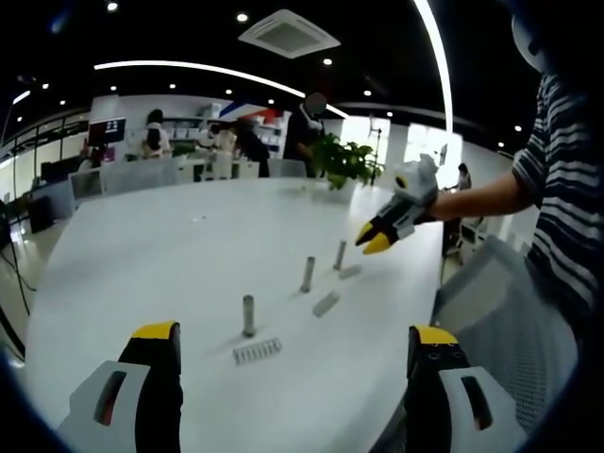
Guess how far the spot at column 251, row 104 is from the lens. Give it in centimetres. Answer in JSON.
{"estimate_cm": 439.1}

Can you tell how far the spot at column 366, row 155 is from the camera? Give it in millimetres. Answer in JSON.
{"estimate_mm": 849}

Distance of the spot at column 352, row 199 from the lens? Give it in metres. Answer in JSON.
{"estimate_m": 1.060}

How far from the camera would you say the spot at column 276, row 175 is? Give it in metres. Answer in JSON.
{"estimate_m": 1.520}

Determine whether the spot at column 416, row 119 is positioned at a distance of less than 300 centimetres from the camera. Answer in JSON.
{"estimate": false}

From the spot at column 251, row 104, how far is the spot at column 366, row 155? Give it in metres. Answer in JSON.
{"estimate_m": 4.930}

